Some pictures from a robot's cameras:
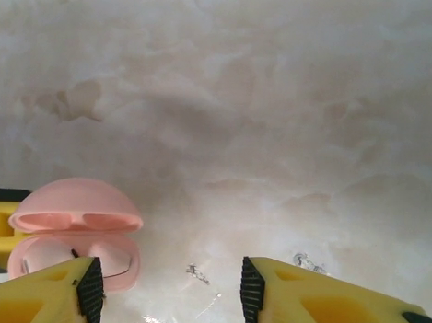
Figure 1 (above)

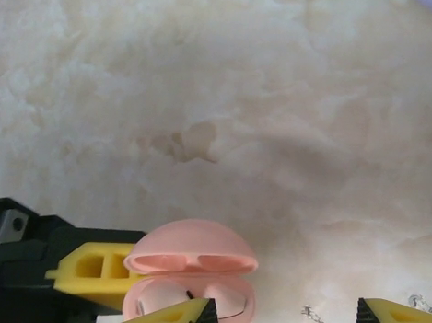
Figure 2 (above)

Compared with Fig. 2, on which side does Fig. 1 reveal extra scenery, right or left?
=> right
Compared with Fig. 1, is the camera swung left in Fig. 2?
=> yes
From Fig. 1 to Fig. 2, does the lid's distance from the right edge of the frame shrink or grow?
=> shrink
